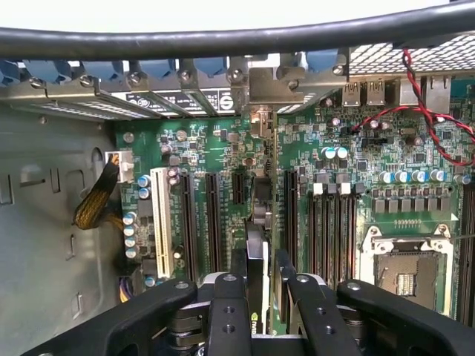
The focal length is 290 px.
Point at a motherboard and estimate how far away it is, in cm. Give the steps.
Pixel: (364, 204)
Edges: (132, 179), (463, 211)
Size in the image = √((463 − 132)² + (211 − 179)²) = 333 px
True size ≈ 26.7 cm
Depth = focal length × true size ÷ size in the image = 290 × 26.7 ÷ 333 = 23.3 cm
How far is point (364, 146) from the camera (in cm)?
22.6
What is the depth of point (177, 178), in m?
0.23
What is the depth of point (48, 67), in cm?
10.5
